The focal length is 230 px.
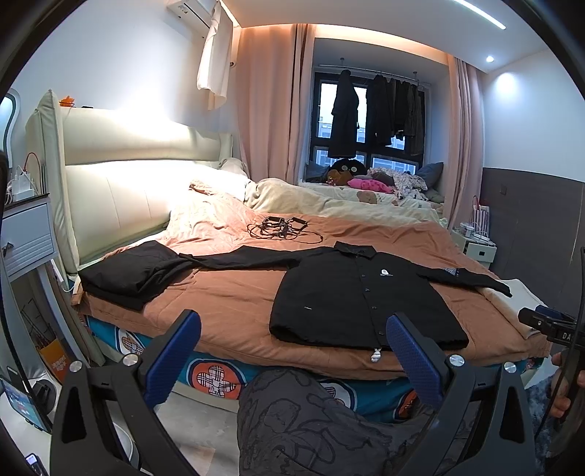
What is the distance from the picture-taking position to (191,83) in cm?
129.7

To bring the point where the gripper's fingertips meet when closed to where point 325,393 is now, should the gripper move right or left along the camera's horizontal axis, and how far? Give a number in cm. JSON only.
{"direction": "right", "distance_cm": 6.3}

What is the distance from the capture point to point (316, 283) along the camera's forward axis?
666mm

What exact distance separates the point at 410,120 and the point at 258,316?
2474mm

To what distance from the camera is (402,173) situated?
2060 mm

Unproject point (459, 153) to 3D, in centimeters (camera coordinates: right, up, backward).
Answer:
(157.6, 88.6, -154.7)

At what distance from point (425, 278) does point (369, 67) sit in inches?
104.54

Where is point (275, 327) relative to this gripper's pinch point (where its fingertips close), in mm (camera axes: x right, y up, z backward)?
(-31, -123, -298)

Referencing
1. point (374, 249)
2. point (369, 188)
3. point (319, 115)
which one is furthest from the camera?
point (319, 115)

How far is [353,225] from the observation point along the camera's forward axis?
3.996 ft

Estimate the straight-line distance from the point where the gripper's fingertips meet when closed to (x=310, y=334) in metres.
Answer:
0.336

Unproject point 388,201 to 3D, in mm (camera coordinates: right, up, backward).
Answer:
(914, 438, -1968)

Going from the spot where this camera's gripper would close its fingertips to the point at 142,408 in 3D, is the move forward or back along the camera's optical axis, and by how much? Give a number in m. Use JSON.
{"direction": "back", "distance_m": 0.087}

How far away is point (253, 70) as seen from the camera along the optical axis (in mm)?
1611

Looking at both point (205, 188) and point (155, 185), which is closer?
point (155, 185)

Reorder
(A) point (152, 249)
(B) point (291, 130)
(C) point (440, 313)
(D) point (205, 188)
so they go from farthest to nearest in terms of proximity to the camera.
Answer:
(B) point (291, 130) > (D) point (205, 188) > (A) point (152, 249) > (C) point (440, 313)

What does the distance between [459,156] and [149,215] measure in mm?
2464

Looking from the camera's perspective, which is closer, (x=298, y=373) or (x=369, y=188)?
(x=298, y=373)

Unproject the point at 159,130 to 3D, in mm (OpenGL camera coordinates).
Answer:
(-758, 677, -1006)

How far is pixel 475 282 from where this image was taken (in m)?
0.642

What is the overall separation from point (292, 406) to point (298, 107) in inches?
80.69

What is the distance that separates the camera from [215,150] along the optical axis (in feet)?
5.744

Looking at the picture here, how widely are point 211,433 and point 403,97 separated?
2975 millimetres

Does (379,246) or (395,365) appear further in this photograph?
(379,246)

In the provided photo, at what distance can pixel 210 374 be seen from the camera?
0.466 meters

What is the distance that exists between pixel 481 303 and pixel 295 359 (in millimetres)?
664

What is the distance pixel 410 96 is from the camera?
1.803 meters
